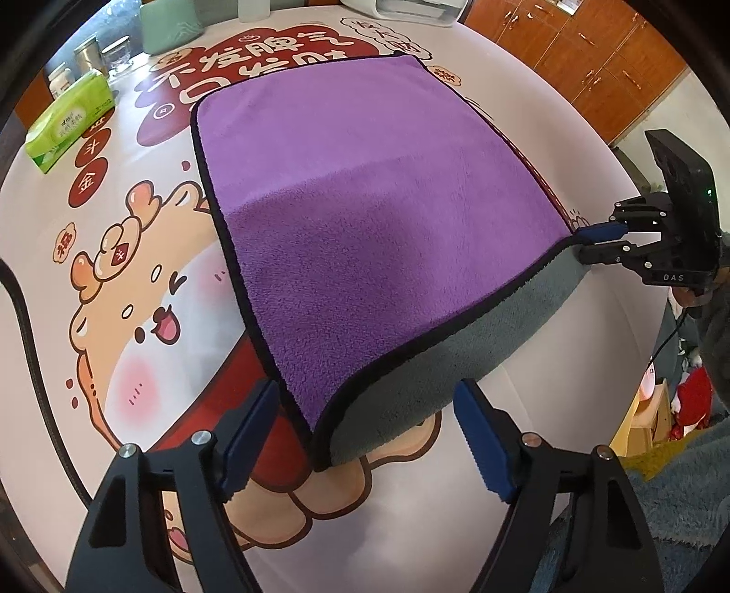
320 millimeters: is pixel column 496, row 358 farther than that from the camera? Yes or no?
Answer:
no
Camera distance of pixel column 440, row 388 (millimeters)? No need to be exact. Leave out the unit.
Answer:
145
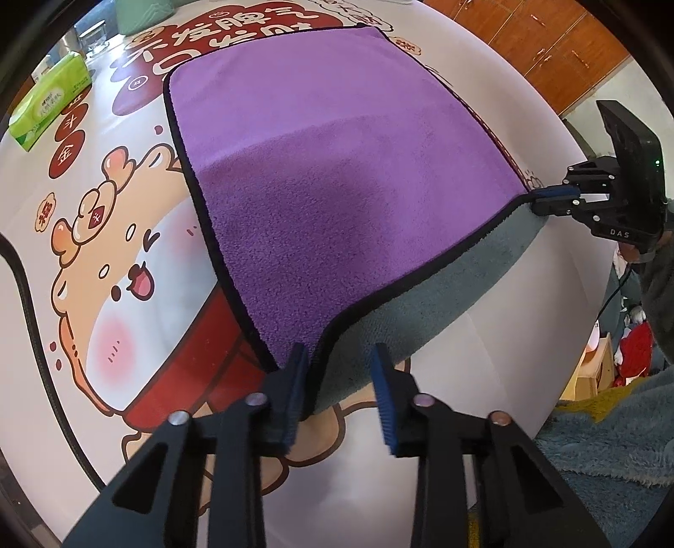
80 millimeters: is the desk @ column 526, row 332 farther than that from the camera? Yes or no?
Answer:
yes
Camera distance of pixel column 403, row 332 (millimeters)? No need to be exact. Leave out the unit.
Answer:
139
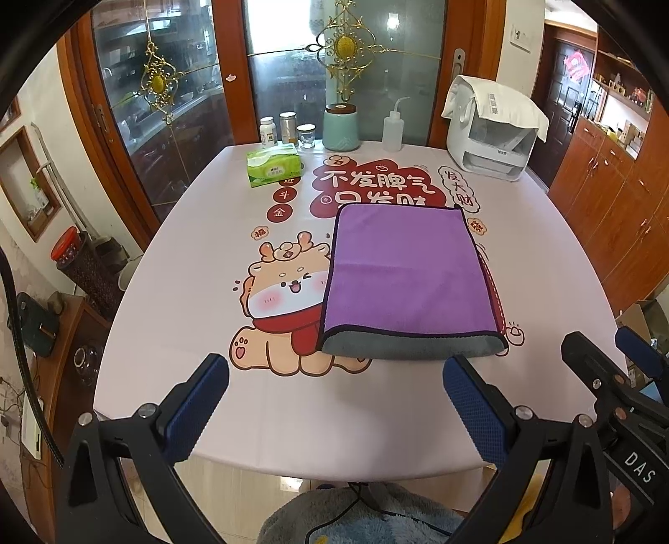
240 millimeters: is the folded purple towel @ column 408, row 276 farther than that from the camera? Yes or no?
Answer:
yes
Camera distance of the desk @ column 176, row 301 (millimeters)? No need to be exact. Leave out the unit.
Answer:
404
